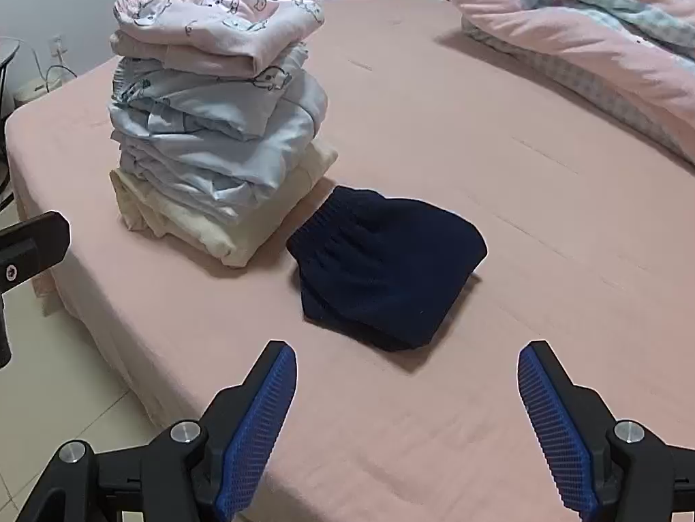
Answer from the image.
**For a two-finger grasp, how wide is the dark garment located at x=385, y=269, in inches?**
Roughly 5.6 in.

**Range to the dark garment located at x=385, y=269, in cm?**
It's 34.4 cm away.

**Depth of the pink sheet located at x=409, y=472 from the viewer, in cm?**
Roughly 25.9 cm.

